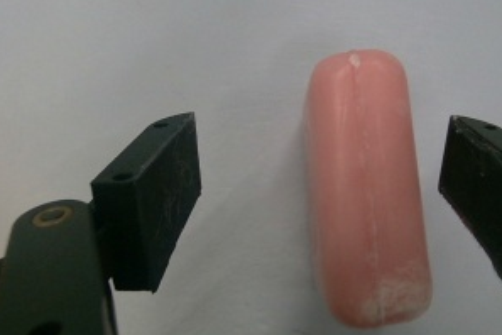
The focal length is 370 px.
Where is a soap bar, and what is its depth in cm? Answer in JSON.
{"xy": [371, 261], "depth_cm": 9.6}
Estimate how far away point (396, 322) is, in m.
0.096
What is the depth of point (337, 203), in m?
0.101
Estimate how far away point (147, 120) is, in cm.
15.7
